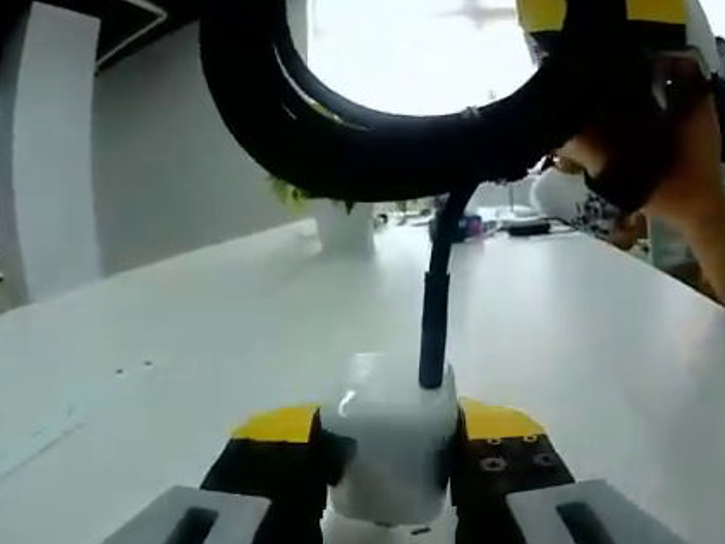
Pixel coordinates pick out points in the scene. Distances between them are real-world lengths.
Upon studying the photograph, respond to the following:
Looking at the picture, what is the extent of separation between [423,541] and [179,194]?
3058 mm

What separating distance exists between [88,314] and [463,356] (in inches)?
23.06

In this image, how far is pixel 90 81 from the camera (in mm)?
2044

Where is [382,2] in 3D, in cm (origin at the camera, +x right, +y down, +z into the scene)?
(11.3, -179.0, 195.2)

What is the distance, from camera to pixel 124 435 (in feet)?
0.68

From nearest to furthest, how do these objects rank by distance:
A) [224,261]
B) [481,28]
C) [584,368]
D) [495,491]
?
[495,491] → [584,368] → [224,261] → [481,28]

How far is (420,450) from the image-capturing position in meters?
0.09

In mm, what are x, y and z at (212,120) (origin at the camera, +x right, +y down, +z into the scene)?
(-1168, -1127, 2455)

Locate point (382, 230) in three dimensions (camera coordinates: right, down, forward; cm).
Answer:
(6.3, -13.1, 116.5)

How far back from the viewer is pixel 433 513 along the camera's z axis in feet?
0.33

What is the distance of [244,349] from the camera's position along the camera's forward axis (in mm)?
356

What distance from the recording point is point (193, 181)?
2610mm

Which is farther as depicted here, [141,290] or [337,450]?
[141,290]

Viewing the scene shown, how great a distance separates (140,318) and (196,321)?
0.377 ft

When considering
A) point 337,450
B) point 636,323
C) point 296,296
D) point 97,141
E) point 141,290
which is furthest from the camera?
point 97,141

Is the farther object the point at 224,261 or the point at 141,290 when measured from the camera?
the point at 224,261

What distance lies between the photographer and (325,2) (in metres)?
2.04

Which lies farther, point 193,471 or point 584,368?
point 584,368

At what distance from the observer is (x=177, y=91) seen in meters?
2.48

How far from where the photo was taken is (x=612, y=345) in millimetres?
257

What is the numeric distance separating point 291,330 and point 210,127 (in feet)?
8.56

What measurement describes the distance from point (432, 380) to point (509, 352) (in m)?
0.22

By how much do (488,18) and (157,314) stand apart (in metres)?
2.41
